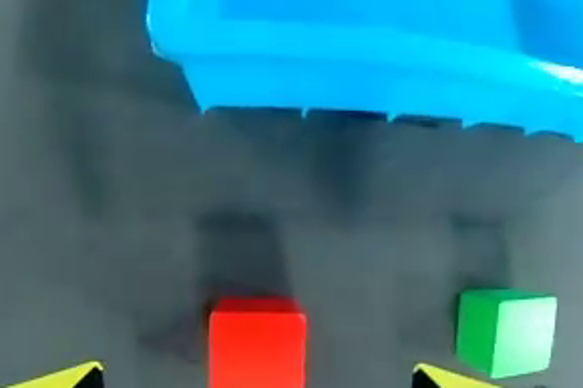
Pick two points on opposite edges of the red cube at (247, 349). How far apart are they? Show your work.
True span ~ 2.9 cm
Edges: (210, 349), (304, 349)
Apparent span = 304 - 210 = 94 px
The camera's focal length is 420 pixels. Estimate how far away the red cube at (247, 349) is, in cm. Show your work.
Depth = focal length * true span / apparent span = 420 * 2.9 / 94 = 13.0 cm
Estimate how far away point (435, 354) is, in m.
0.155
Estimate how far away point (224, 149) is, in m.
0.155
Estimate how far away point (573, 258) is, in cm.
15.9
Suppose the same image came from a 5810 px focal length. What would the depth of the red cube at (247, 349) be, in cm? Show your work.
Depth = focal length * true span / apparent span = 5810 * 2.9 / 94 = 179.2 cm
